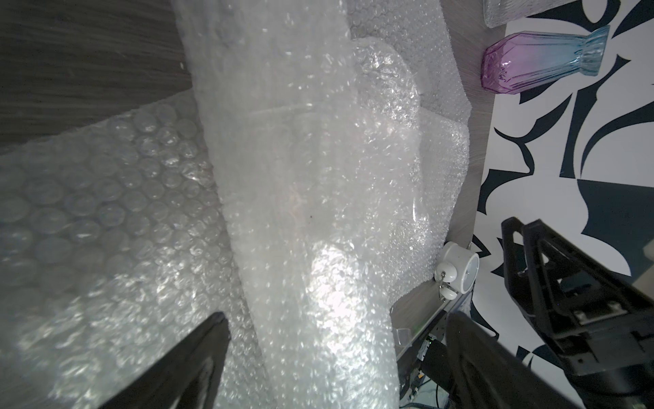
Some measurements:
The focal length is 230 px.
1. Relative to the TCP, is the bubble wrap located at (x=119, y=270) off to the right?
No.
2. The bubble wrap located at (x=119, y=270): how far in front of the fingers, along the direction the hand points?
Approximately 26 millimetres.
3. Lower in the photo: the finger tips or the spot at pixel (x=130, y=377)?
The spot at pixel (x=130, y=377).
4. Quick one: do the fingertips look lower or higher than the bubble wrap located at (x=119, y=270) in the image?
Lower.
